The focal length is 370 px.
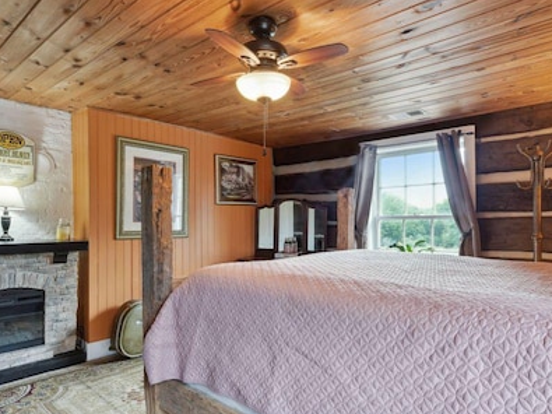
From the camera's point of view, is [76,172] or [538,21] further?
[76,172]

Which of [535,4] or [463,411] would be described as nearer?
[463,411]

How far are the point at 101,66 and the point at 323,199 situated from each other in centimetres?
283

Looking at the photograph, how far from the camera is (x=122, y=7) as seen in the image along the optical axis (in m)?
1.91

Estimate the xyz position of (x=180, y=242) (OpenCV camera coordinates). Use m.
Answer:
(-1.06, 0.42, 4.24)

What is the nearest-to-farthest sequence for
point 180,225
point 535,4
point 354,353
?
point 354,353, point 535,4, point 180,225

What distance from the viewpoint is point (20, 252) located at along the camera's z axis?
309 centimetres

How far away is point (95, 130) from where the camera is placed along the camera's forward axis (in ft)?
11.9

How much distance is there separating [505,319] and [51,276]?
3.55 meters

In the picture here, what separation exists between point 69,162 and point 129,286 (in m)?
1.33

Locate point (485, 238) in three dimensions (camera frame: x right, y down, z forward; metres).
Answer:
(1.99, 0.31, 3.47)

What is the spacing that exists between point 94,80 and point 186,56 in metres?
0.91

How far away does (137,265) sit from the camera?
151 inches

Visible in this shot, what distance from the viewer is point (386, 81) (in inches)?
110

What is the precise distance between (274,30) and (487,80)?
1.71 metres

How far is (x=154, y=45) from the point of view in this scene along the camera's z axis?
7.56ft

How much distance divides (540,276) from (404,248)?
242cm

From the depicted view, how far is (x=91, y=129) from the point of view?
359cm

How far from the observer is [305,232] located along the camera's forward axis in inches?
182

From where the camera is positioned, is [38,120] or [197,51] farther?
[38,120]

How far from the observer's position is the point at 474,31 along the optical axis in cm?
205

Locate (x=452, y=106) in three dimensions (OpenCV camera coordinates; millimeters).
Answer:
(1576, -878, 3336)

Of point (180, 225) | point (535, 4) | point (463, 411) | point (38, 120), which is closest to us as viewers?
point (463, 411)
